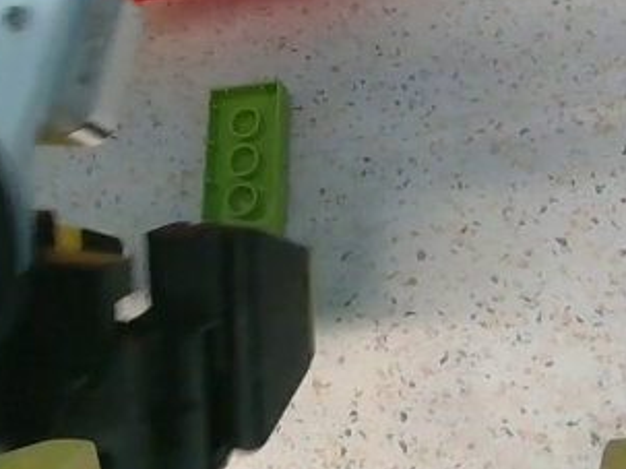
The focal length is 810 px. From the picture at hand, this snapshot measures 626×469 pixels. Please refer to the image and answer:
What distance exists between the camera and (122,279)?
0.612 ft

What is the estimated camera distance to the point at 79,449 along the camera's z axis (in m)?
0.089

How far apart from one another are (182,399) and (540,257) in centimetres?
14.4

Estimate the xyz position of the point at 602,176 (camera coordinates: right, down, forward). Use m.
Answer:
(0.103, -0.021, 0.283)

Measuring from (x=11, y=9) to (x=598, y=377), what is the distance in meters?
0.210

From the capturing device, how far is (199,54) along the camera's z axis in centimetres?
35.2

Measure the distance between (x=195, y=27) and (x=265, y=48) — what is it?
3.7 cm

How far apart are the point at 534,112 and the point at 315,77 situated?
90 millimetres

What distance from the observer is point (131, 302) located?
8.57 inches

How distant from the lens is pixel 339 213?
1.027 feet

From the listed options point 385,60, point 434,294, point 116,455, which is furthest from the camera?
point 385,60

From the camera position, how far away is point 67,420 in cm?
18.8

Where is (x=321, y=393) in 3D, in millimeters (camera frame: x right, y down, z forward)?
(3, 58, 299)

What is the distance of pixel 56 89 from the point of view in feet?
0.624

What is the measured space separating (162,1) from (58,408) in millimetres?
230

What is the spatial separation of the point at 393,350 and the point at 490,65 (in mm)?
114

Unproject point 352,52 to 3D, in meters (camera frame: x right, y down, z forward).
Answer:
(0.016, -0.075, 0.327)

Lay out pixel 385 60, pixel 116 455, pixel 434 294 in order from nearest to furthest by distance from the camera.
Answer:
pixel 116 455 < pixel 434 294 < pixel 385 60

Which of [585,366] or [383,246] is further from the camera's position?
[383,246]

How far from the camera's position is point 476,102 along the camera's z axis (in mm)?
305

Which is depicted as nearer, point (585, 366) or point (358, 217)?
point (585, 366)

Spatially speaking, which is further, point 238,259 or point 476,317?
point 476,317

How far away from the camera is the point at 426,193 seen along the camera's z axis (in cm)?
30.3
